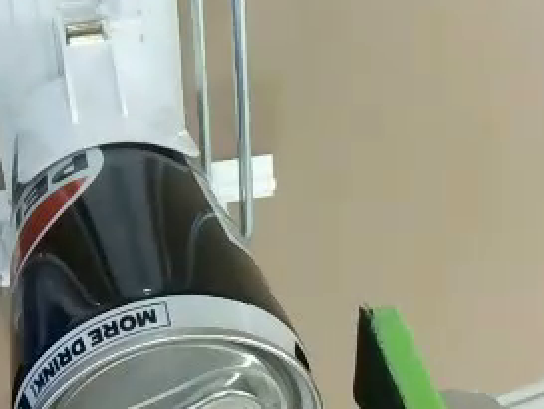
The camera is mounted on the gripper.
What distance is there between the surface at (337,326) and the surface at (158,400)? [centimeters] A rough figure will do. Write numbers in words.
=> Twenty-two centimetres.
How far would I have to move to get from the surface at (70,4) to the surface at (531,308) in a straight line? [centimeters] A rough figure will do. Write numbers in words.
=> Twenty-seven centimetres.
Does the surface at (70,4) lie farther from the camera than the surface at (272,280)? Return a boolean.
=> False
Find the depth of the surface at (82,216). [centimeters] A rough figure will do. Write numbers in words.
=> Fourteen centimetres.
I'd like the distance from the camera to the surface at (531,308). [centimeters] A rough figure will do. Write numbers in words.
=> Thirty-six centimetres.
